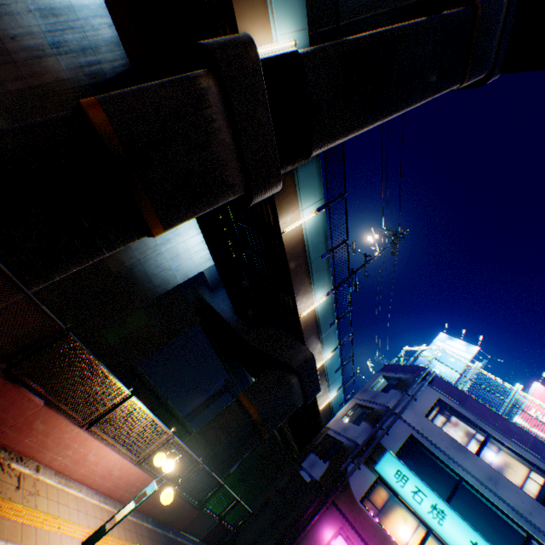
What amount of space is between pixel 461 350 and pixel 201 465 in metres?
19.6

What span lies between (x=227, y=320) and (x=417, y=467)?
13687 millimetres

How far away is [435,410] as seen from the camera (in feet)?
55.2

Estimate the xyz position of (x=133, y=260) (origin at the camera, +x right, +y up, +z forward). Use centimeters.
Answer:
(-849, 75, 1661)

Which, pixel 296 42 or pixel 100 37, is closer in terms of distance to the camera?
pixel 296 42

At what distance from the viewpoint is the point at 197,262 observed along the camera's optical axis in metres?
19.4

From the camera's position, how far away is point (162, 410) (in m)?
25.6

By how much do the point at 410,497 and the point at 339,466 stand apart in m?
3.52

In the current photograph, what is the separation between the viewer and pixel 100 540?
650cm

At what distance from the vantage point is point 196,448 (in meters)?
13.1

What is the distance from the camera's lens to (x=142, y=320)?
20.9 meters

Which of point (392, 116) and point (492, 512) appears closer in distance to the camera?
point (392, 116)

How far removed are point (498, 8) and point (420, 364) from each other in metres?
20.9

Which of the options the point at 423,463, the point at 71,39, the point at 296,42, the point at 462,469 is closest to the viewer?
the point at 296,42

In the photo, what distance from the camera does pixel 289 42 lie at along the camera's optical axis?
8.23 meters

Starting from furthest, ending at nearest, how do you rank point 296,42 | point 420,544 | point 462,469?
point 462,469 > point 420,544 > point 296,42

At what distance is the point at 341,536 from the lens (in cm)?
1301

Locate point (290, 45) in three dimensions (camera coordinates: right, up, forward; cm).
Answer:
(55, 685, 823)

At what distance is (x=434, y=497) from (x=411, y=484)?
1029 mm

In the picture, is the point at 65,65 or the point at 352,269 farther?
the point at 352,269

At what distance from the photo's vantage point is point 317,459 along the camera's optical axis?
16.6 meters

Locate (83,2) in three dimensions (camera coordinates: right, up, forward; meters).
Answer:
(-7.86, 11.26, 11.35)

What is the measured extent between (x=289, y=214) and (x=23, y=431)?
9.78m
